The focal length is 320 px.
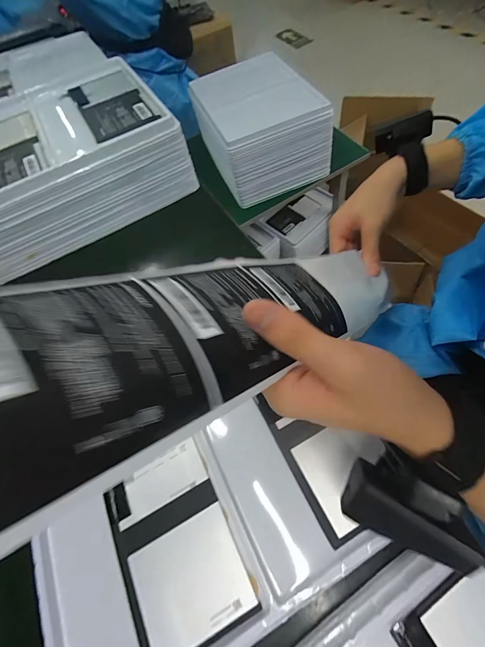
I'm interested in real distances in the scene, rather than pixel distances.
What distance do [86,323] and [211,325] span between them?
0.06 meters

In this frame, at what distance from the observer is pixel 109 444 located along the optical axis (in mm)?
103

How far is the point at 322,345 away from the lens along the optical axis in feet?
0.53

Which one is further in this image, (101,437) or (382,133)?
(382,133)

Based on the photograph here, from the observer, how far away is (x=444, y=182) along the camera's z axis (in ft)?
1.23

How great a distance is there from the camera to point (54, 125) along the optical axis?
41.1 cm

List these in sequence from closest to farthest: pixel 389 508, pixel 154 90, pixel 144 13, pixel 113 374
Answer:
pixel 113 374 < pixel 389 508 < pixel 144 13 < pixel 154 90

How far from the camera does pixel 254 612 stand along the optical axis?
0.861 ft

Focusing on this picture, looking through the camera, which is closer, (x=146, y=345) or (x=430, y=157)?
(x=146, y=345)

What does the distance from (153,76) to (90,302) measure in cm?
98.3

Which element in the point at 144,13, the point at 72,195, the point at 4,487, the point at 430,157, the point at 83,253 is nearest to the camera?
the point at 4,487

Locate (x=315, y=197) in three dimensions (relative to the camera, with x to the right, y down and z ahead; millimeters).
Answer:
(233, -409, 976)

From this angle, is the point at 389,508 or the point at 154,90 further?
the point at 154,90

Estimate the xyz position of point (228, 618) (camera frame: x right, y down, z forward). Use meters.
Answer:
(-0.010, 0.217, 0.262)

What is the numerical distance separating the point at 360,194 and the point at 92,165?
339mm

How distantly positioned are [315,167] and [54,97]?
0.54m

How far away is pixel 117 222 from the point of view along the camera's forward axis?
0.47 metres

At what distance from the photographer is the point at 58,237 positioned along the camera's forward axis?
0.44 metres

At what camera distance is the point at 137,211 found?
466 millimetres

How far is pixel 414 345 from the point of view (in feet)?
1.30

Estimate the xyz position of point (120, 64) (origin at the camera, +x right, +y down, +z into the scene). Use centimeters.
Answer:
(-19.7, -42.0, 47.8)

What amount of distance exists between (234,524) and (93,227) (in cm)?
40.8

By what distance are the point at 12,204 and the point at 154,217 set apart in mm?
176
